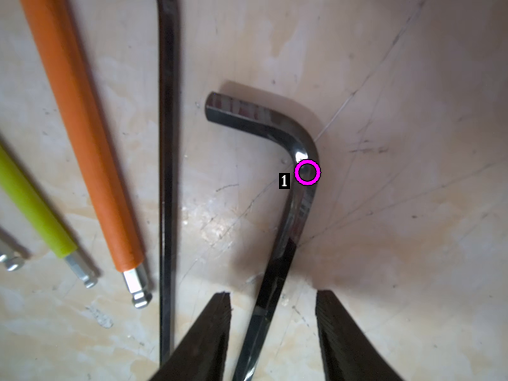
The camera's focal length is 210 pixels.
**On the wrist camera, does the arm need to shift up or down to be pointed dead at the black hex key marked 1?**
up

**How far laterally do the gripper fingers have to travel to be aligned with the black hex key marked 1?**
1.4 centimeters right

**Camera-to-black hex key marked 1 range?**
about 8.3 centimeters

